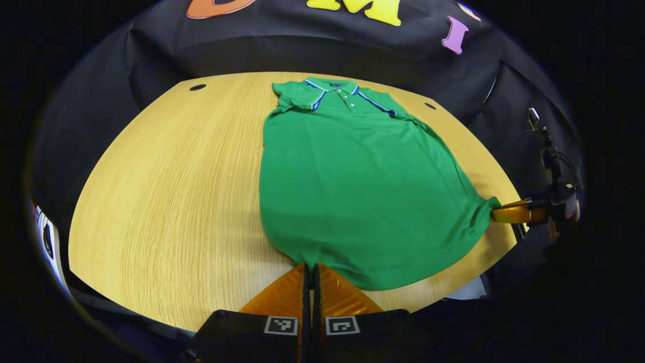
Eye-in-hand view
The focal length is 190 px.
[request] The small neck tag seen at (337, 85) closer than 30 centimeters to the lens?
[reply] no
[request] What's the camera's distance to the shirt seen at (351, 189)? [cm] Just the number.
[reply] 23.0
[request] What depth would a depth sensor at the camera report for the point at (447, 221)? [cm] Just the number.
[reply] 21.9
